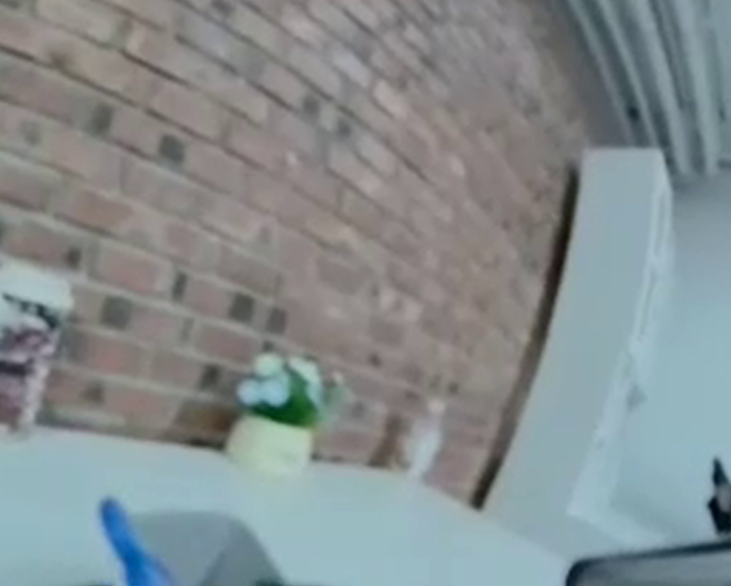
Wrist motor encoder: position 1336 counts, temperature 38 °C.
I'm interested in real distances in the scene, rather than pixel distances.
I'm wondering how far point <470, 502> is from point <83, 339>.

approximately 137.2 centimeters

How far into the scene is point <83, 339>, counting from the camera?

approximately 44.9 centimeters

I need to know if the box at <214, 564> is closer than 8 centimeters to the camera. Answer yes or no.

no

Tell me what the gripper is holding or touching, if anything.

I can't clearly see the gripper holding or touching anything in this photo.

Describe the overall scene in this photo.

The photo is a blurry, tilted view of a pale surface against a brick wall. A small potted plant with pale flowers stands near the wall, with a few other items around it. A pale grey, upright structure and some grey vertical folds or slats are on the right.

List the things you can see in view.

I can see a brick wall, a pale surface, a potted plant with flowers, a small whitish object, a patterned item at the left edge, a blue object, a grey object, a pale grey upright structure and some dark items at the lower right.

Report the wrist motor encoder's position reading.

The wrist motor encoder's position reads 1336 counts.

